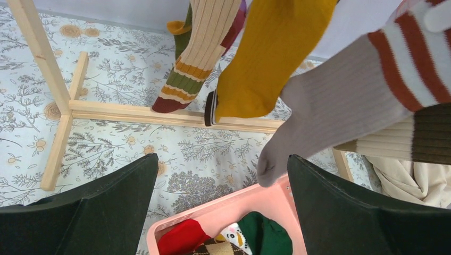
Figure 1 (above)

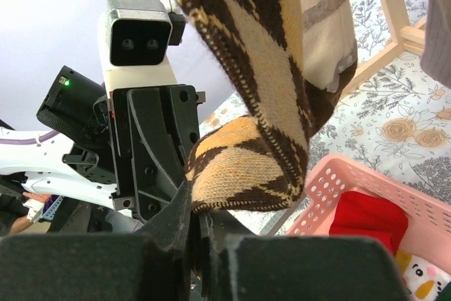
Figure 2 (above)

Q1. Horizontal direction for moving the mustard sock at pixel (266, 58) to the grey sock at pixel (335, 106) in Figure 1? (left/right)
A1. Right

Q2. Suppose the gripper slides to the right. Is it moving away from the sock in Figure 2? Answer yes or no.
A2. No

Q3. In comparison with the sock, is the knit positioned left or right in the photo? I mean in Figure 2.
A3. Left

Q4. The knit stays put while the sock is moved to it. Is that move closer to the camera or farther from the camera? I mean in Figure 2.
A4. Closer

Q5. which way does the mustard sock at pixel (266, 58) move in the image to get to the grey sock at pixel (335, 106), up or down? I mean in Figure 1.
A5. Down

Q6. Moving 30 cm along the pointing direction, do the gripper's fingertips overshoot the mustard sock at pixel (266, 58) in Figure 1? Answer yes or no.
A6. Yes

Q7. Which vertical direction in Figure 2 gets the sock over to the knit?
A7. Up

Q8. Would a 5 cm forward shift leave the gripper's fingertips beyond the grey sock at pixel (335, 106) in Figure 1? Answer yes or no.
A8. No

